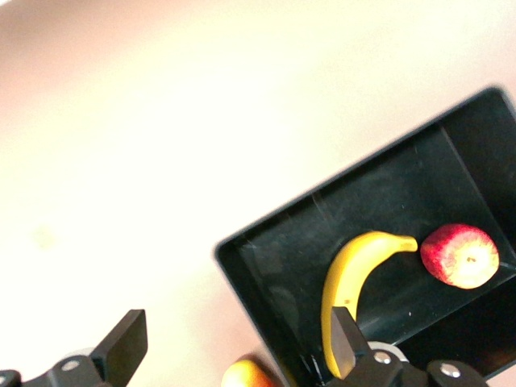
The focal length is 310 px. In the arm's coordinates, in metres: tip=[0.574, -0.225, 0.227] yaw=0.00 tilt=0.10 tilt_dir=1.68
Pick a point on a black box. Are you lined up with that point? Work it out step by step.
Black box: pixel (267, 266)
Spot straight below the gripper: (254, 248)
Error right in the image ≈ 0.015 m
Error up in the image ≈ -0.023 m
Image right, in the arm's axes = (cos(yaw), sin(yaw)) = (cos(0.00), sin(0.00)) = (1.000, 0.000)
Image up, in the arm's axes = (-sin(yaw), cos(yaw)) = (0.000, 1.000)
Move = error right * image right + error up * image up = 0.015 * (1.000, 0.000) + (-0.023) * (0.000, 1.000) = (0.015, -0.023) m
New position = tip + move = (0.574, -0.225) + (0.015, -0.023) = (0.589, -0.248) m
Distance to move = sqrt(0.015^2 + (-0.023)^2) = 0.027 m
Lined up (within 0.02 m)? 0.027 >= 0.02, so no
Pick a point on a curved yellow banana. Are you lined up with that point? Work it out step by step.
Curved yellow banana: pixel (348, 269)
Spot straight below the gripper: (254, 248)
Error right in the image ≈ 0.108 m
Error up in the image ≈ -0.021 m
Image right, in the arm's axes = (cos(yaw), sin(yaw)) = (cos(0.00), sin(0.00)) = (1.000, 0.000)
Image up, in the arm's axes = (-sin(yaw), cos(yaw)) = (0.000, 1.000)
Move = error right * image right + error up * image up = 0.108 * (1.000, 0.000) + (-0.021) * (0.000, 1.000) = (0.108, -0.021) m
New position = tip + move = (0.574, -0.225) + (0.108, -0.021) = (0.682, -0.246) m
Distance to move = sqrt(0.108^2 + (-0.021)^2) = 0.110 m
Lined up (within 0.02 m)? 0.110 >= 0.02, so no
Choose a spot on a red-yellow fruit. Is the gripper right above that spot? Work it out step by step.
Red-yellow fruit: pixel (245, 376)
Spot straight below the gripper: (254, 248)
Error right in the image ≈ -0.013 m
Error up in the image ≈ -0.141 m
Image right, in the arm's axes = (cos(yaw), sin(yaw)) = (cos(0.00), sin(0.00)) = (1.000, 0.000)
Image up, in the arm's axes = (-sin(yaw), cos(yaw)) = (0.000, 1.000)
Move = error right * image right + error up * image up = -0.013 * (1.000, 0.000) + (-0.141) * (0.000, 1.000) = (-0.013, -0.141) m
New position = tip + move = (0.574, -0.225) + (-0.013, -0.141) = (0.561, -0.366) m
Distance to move = sqrt((-0.013)^2 + (-0.141)^2) = 0.142 m
Lined up (within 0.02 m)? 0.142 >= 0.02, so no
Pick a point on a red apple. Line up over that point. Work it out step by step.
Red apple: pixel (459, 256)
Spot straight below the gripper: (254, 248)
Error right in the image ≈ 0.221 m
Error up in the image ≈ -0.004 m
Image right, in the arm's axes = (cos(yaw), sin(yaw)) = (cos(0.00), sin(0.00)) = (1.000, 0.000)
Image up, in the arm's axes = (-sin(yaw), cos(yaw)) = (0.000, 1.000)
Move = error right * image right + error up * image up = 0.221 * (1.000, 0.000) + (-0.004) * (0.000, 1.000) = (0.221, -0.004) m
New position = tip + move = (0.574, -0.225) + (0.221, -0.004) = (0.795, -0.229) m
Distance to move = sqrt(0.221^2 + (-0.004)^2) = 0.221 m
Already lined up (within 0.02 m)? 0.221 >= 0.02, so no
